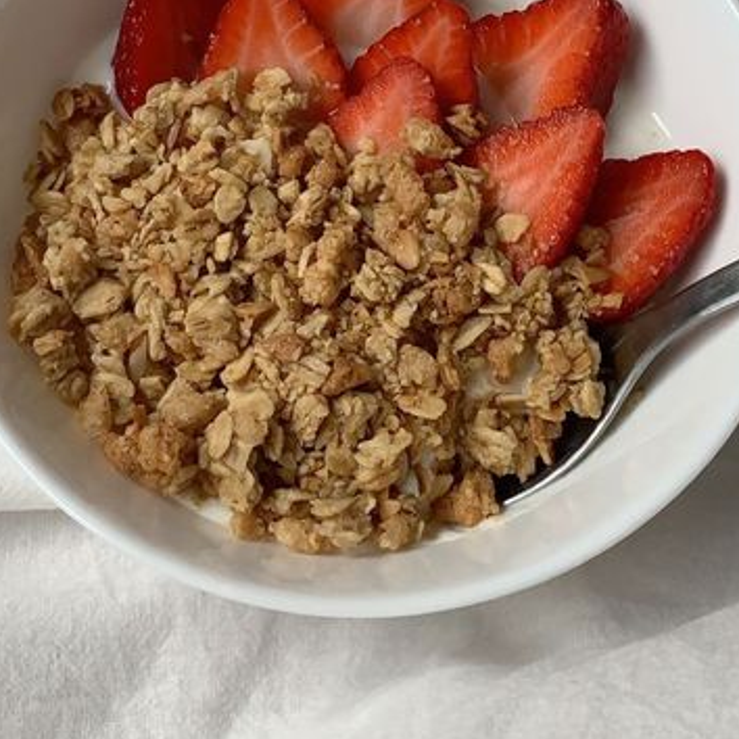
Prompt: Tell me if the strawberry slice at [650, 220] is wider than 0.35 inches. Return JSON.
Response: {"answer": true}

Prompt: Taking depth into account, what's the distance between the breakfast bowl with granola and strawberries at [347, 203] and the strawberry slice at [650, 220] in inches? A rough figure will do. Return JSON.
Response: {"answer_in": 2}

